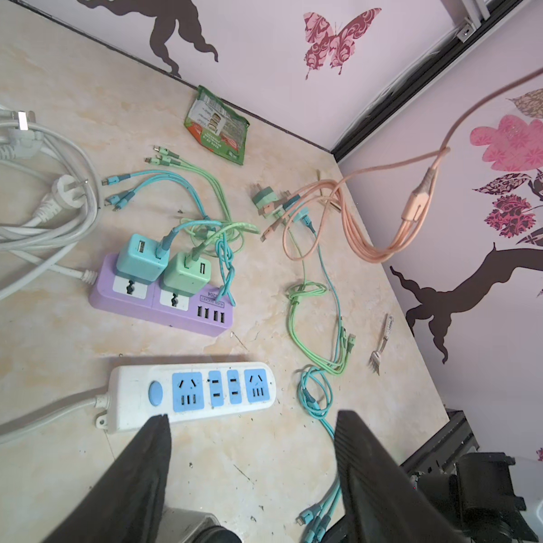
[request] To hold on to the green charger at x=188, y=273 with a single half-width crop, which side should I cut away, right or left?
[reply] right
[request] To remove the teal charger at x=141, y=258 from the shot by discarding one half, right or left, which half goes?
[reply] left
[request] If the camera pans left, will the green charger at x=188, y=273 drift toward the middle of the frame?
[reply] yes
